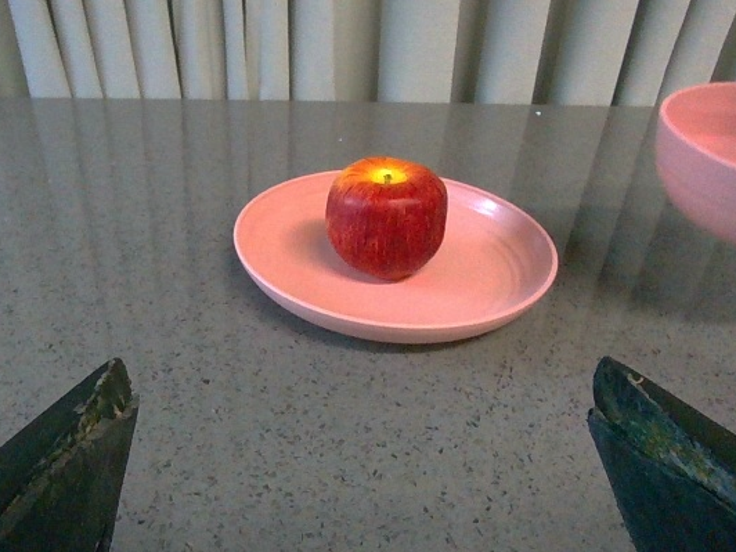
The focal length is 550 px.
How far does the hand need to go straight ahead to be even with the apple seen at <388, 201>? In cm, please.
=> roughly 19 cm
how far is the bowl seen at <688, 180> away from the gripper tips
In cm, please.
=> roughly 26 cm
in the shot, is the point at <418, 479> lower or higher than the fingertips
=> lower
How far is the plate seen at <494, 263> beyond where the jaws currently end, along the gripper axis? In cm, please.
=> roughly 22 cm
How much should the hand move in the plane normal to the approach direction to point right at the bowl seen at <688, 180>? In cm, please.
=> right: 18 cm / down: 4 cm
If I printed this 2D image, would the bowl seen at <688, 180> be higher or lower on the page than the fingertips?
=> higher
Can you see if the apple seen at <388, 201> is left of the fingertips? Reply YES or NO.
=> NO
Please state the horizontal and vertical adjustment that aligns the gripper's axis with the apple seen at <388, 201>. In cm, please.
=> right: 4 cm / down: 6 cm
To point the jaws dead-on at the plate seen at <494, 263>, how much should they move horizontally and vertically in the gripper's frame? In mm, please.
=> right: 114 mm / down: 113 mm
